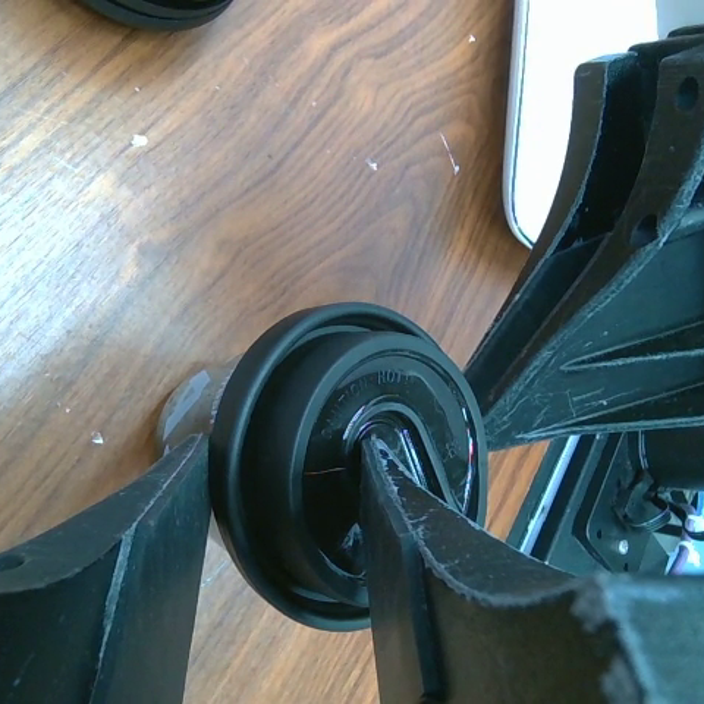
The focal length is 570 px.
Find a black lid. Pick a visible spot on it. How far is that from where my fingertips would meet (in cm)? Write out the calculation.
Where the fingertips would meet: at (284, 451), depth ≈ 14.8 cm
Black lid: at (343, 455), depth ≈ 14.2 cm
Ahead = object depth - fingertip depth = 14.2 - 14.8 = -0.6 cm
Right of the fingertips ≈ 1.5 cm
Down from the fingertips ≈ 0.0 cm
Straight-line distance = sqrt(ahead^2 + right^2 + down^2) = sqrt((-0.6)^2 + 1.5^2 + 0.0^2) = 1.6 cm
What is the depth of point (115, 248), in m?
0.216
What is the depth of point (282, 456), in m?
0.131
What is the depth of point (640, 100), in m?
0.167
